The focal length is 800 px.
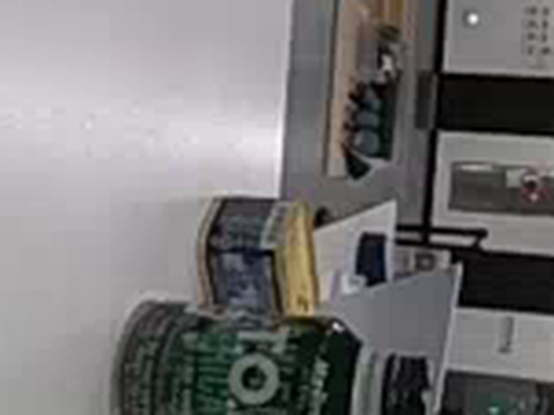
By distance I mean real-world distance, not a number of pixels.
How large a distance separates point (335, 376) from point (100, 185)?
124mm

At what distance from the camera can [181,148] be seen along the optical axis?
0.407m

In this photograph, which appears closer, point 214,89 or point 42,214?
point 42,214

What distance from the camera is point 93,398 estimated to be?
33.8cm

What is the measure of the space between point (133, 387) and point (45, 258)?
0.082 meters

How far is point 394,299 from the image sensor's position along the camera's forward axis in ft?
3.760

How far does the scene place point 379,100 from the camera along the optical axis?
5205mm

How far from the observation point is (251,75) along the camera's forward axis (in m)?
0.508

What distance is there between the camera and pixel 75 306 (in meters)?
0.316

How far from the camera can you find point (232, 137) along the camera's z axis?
1.576 feet

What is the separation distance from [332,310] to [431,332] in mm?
236

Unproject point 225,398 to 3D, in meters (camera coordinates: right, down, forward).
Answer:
(-0.020, 0.079, 0.336)

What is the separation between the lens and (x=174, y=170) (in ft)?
1.308

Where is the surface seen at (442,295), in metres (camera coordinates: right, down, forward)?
(0.232, 0.122, 1.091)

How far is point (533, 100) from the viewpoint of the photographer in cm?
757.9

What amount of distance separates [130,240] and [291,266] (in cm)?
11.5

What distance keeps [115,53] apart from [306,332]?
141 mm

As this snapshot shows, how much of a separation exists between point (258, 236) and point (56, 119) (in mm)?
162

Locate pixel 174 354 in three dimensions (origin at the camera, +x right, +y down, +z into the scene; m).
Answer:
(-0.042, 0.062, 0.346)
